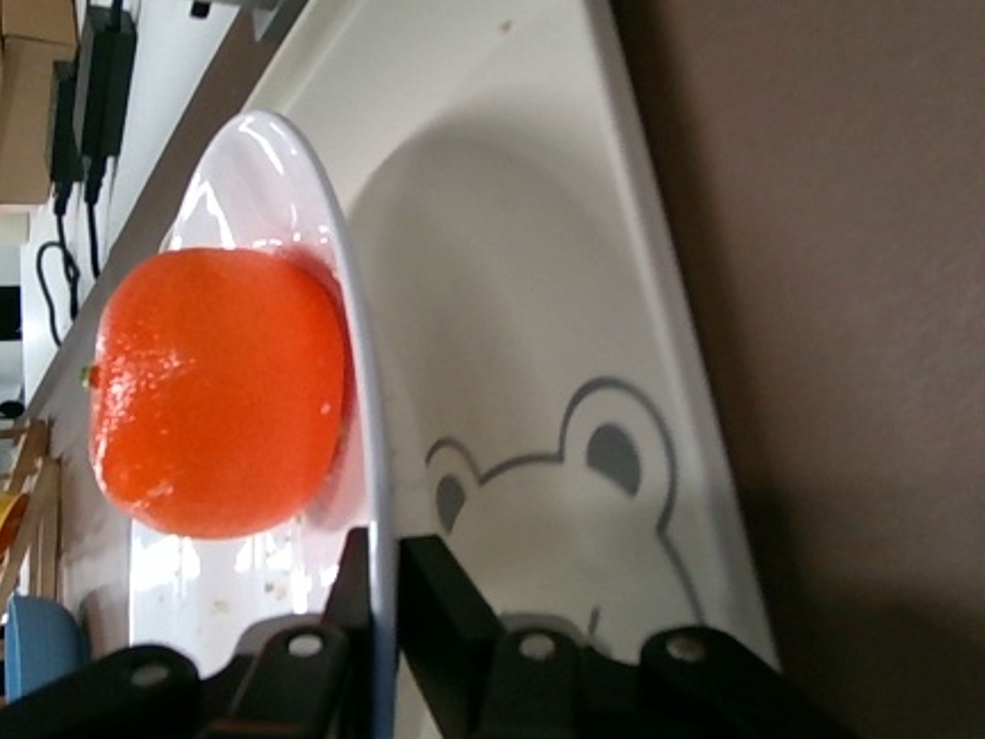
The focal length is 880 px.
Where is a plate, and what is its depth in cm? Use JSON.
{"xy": [260, 192], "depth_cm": 22.9}
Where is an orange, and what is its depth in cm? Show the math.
Pixel: (219, 374)
Edge pixels: (210, 538), (223, 252)
Apparent size = √((223 - 210)² + (538 - 252)²) = 286 px
Real size ≈ 6.7 cm
Depth = focal length × real size / apparent size = 880 × 6.7 / 286 = 20.6 cm
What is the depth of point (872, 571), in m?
0.136
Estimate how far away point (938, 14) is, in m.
0.127
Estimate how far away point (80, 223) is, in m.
0.837
